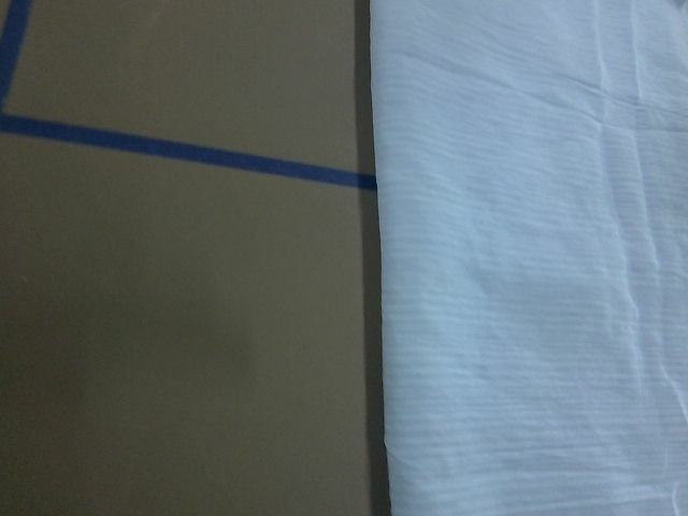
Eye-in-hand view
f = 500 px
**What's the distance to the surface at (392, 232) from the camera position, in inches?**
11.2

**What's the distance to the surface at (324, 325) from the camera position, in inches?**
10.5

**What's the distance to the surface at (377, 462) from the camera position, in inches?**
10.1

